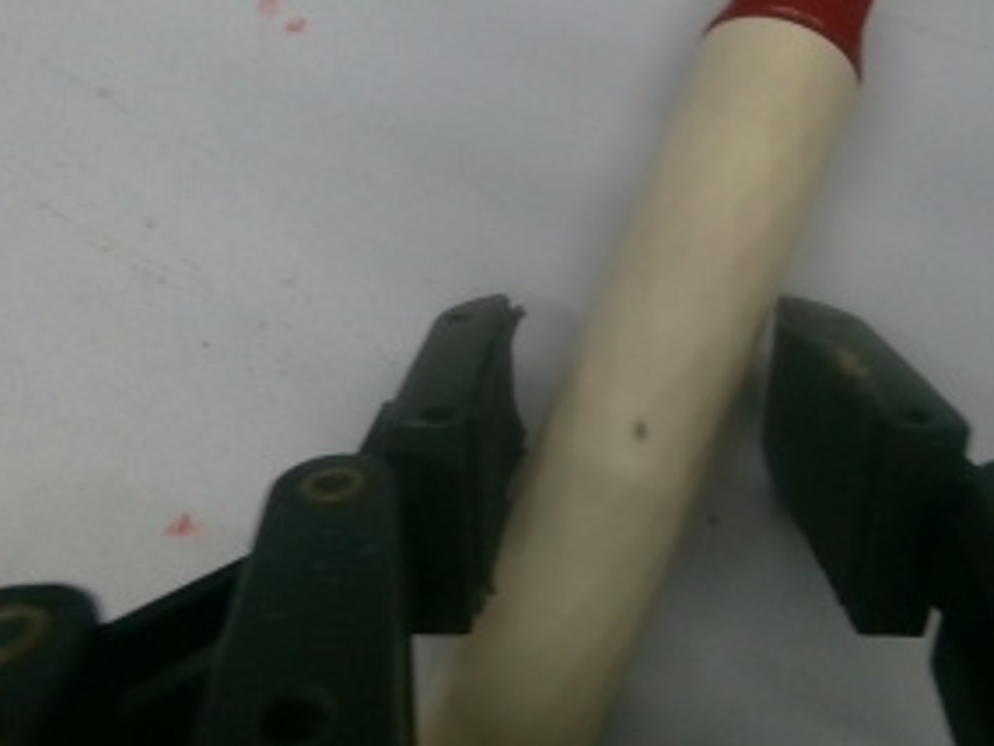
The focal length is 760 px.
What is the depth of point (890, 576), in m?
0.07
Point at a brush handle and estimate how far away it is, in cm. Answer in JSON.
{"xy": [680, 355], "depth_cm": 9.0}
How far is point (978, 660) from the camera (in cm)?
6.3
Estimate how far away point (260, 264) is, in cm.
11.7
